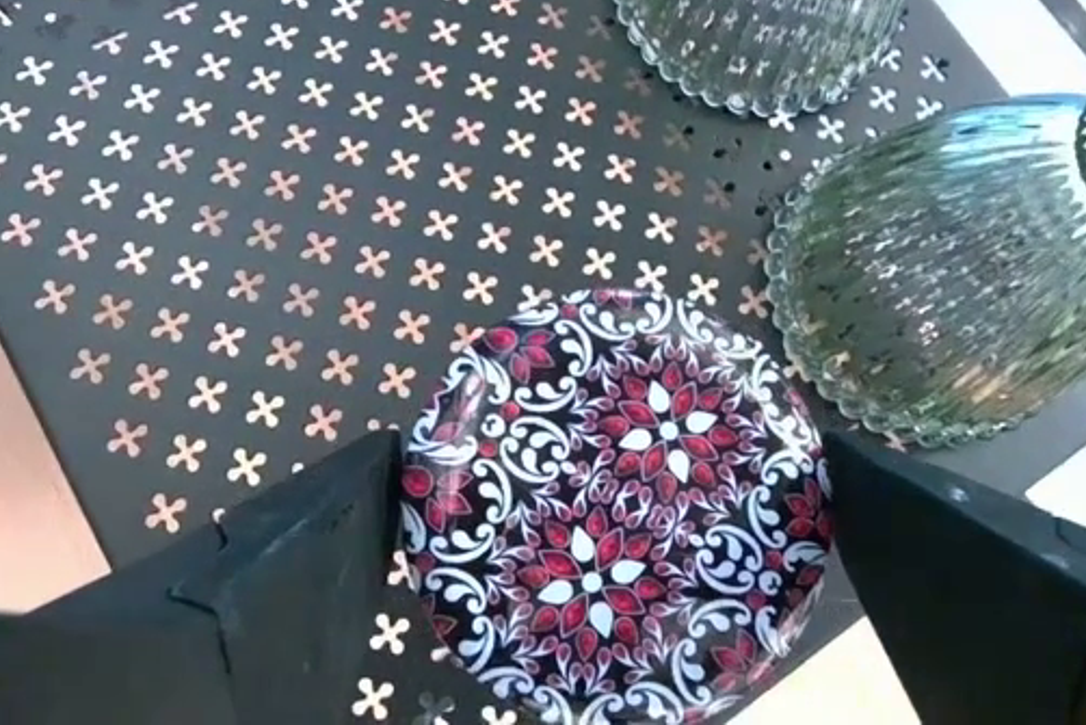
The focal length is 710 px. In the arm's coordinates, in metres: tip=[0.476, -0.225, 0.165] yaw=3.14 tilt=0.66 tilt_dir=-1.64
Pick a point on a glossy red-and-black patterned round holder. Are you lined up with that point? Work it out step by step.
Glossy red-and-black patterned round holder: pixel (608, 485)
Spot straight below the gripper: (626, 460)
Gap right in the picture ≈ -0.005 m
Gap up in the picture ≈ -0.005 m
Picture right, in the arm's axes = (cos(yaw), sin(yaw)) = (cos(3.14), sin(3.14)) = (-1.000, 0.002)
Picture up, in the arm's axes = (-sin(yaw), cos(yaw)) = (-0.002, -1.000)
Move = gap right × picture right + gap up × picture up = -0.005 × (-1.000, 0.002) + (-0.005) × (-0.002, -1.000) = (0.005, 0.005) m
Goal = tip + move = (0.476, -0.225) + (0.005, 0.005) = (0.481, -0.220) m
Distance to move = √(0.005² + 0.005²) = 0.007 m
Lined up (within 0.02 m)? 0.007 < 0.02, so yes
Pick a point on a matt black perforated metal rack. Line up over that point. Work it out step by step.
Matt black perforated metal rack: pixel (178, 204)
Spot straight below the gripper: (626, 460)
Gap right in the picture ≈ -0.083 m
Gap up in the picture ≈ 0.051 m
Picture right, in the arm's axes = (cos(yaw), sin(yaw)) = (cos(3.14), sin(3.14)) = (-1.000, 0.002)
Picture up, in the arm's axes = (-sin(yaw), cos(yaw)) = (-0.002, -1.000)
Move = gap right × picture right + gap up × picture up = -0.083 × (-1.000, 0.002) + 0.051 × (-0.002, -1.000) = (0.083, -0.051) m
Goal = tip + move = (0.476, -0.225) + (0.083, -0.051) = (0.559, -0.276) m
Distance to move = √(0.083² + (-0.051)²) = 0.097 m
Lined up to begin with (within 0.02 m)? 0.097 ≥ 0.02, so no
